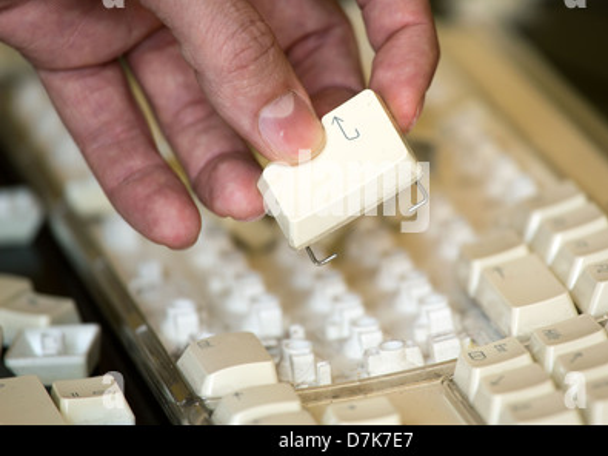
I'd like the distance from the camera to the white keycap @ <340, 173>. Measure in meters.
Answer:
0.390 m.
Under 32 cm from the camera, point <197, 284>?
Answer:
No.
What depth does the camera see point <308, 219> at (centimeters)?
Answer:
38.7 cm.
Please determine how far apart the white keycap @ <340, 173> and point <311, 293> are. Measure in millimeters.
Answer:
64 mm.
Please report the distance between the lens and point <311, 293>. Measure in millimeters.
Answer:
444 mm.
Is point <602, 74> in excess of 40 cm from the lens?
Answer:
Yes.
